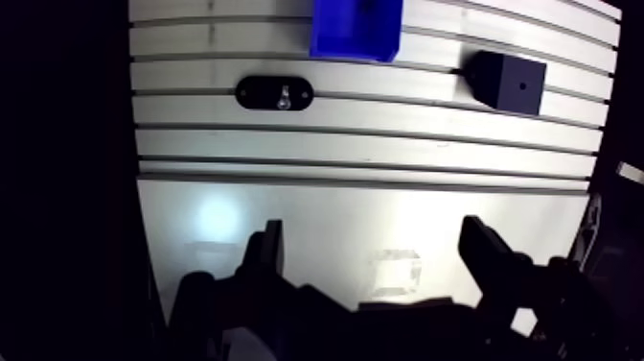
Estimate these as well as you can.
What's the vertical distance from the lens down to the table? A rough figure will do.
It's 50 cm up.

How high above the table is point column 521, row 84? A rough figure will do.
It's 7 cm up.

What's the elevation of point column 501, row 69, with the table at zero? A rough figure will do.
It's 7 cm up.

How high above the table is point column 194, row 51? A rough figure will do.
Its height is 0 cm.

